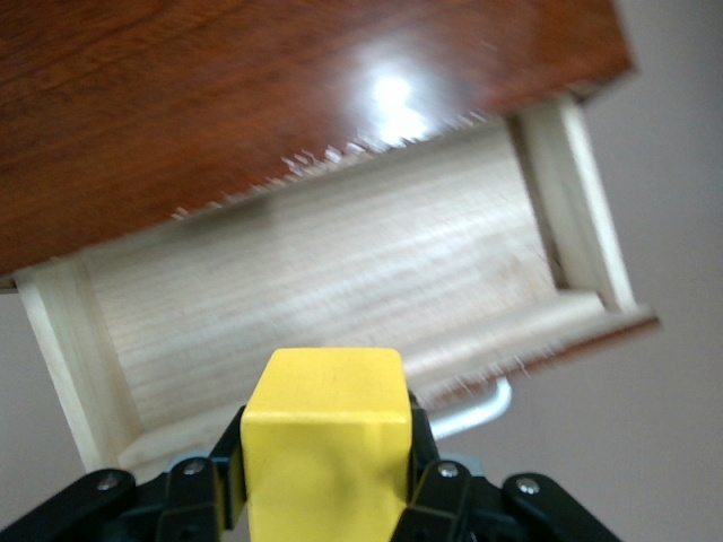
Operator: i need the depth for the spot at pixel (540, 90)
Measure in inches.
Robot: 8.3 in
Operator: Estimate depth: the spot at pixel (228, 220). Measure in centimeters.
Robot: 28.5 cm
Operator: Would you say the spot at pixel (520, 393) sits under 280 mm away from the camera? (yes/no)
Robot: no
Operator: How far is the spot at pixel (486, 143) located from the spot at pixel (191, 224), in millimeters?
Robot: 204 mm
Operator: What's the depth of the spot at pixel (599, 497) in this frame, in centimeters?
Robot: 43.2 cm
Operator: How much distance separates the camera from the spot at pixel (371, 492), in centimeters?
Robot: 13.3 cm
